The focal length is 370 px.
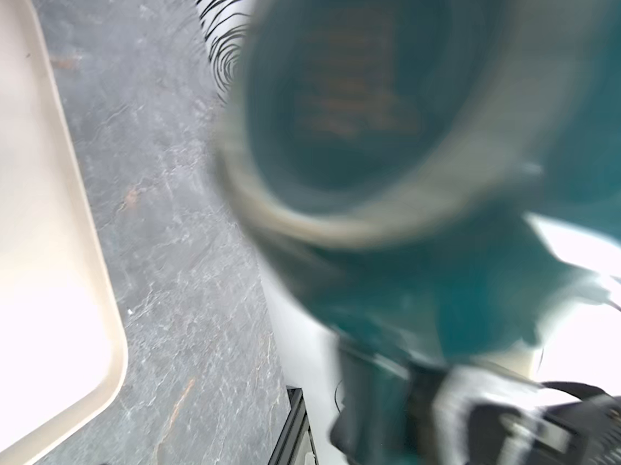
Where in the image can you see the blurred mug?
(424, 108)

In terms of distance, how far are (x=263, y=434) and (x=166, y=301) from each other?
0.243 meters

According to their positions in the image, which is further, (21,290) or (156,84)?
(156,84)

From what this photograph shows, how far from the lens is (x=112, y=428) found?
23.8 centimetres

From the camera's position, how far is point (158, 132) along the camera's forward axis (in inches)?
14.91

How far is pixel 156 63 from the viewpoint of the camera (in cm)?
40.3

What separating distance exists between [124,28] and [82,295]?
25.5 cm

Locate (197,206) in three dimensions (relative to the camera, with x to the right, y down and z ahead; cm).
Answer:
(-13.2, -2.6, 42.4)

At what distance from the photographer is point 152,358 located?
0.292m

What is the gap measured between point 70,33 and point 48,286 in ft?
0.625

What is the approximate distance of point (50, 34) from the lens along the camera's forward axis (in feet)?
0.878

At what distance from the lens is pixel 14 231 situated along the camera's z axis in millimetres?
202

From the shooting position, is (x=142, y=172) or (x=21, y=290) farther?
(x=142, y=172)

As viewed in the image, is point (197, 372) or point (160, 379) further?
point (197, 372)

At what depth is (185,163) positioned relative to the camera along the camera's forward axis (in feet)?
1.370

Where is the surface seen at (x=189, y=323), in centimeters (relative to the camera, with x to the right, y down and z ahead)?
(-12.2, 8.6, 35.4)

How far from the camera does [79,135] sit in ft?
0.893

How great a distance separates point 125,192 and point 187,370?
162mm
